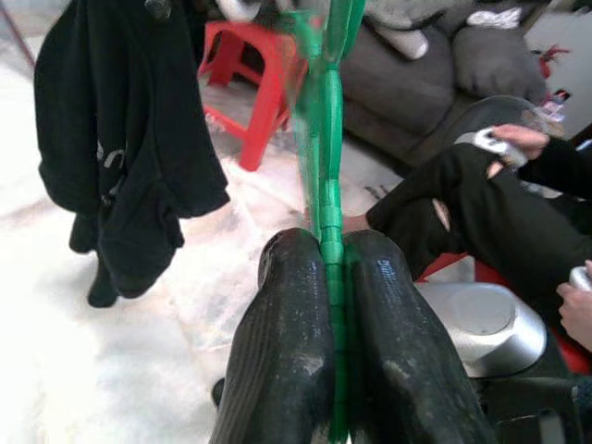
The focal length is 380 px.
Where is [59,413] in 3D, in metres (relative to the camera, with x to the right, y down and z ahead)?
(-0.464, 0.369, 0.711)

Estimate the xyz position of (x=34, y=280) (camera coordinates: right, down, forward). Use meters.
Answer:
(-0.589, 0.133, 0.818)

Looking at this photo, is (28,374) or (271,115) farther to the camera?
(271,115)

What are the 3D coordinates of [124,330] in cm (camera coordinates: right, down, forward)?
(-40.0, 24.9, 83.9)

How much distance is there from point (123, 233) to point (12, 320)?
1.663 feet

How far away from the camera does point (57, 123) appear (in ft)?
1.252

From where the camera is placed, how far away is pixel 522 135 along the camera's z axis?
796 millimetres

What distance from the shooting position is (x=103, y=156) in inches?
15.80

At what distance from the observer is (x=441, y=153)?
0.780 metres

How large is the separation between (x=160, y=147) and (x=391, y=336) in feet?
1.165

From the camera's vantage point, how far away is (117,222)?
1.498 ft

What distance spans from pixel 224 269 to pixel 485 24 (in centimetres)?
126.5

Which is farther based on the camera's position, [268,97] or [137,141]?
[268,97]

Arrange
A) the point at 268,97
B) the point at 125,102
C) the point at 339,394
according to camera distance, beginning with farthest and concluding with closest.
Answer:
1. the point at 268,97
2. the point at 125,102
3. the point at 339,394

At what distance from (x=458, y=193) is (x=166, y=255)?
0.567 metres

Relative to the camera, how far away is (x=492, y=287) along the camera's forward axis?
32.7cm

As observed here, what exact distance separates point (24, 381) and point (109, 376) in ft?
0.482

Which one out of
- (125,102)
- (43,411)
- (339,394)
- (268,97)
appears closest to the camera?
(339,394)

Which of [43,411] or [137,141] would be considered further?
[43,411]

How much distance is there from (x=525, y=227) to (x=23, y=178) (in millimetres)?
1160

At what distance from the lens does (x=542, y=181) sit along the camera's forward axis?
2.721ft

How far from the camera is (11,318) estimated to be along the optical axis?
0.763 m

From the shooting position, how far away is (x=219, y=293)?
99.2 cm
